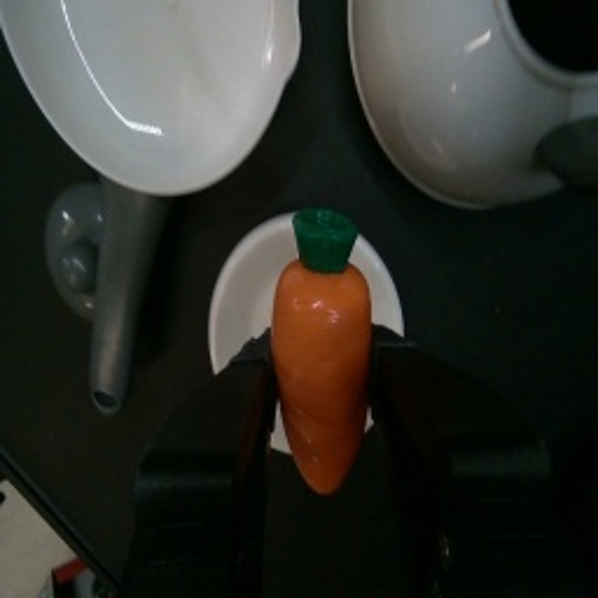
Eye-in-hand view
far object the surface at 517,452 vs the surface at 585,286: The surface at 585,286.
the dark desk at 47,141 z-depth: 9.4 inches.
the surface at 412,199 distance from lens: 8.8 inches.
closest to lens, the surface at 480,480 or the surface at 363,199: The surface at 480,480.
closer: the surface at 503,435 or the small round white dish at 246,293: The surface at 503,435.
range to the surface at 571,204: 8.5 inches.
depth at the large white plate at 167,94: 8.3 inches.
